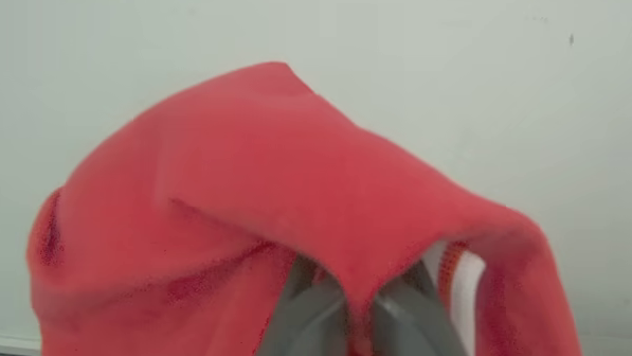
Tell me if the spot at pixel x=58, y=138 is farther away than the spot at pixel x=324, y=11. (Y/N)
=> Y.
The spot at pixel x=630, y=207 — depth, in centimeters?
=> Approximately 55.3 cm.
Which sits further from the lens, the spot at pixel x=630, y=180 or the spot at pixel x=598, y=42?
=> The spot at pixel x=630, y=180.
Between the spot at pixel x=296, y=14 and the spot at pixel x=109, y=45, how far is it, in centimeters?
=> Approximately 18.4 cm.
The spot at pixel x=324, y=11 to the spot at pixel x=630, y=207, how far, in centimeters?
=> Approximately 40.1 cm.
What's the camera's distance to the spot at pixel x=109, y=45, in centimeters?
=> Approximately 50.2 cm.
does the camera sit more than 100 cm from the spot at pixel x=296, y=14
(Y/N)
=> N.
Can you estimate how far the spot at pixel x=630, y=180 is from the spot at pixel x=598, y=42, in centimeters?
=> Approximately 17.6 cm.
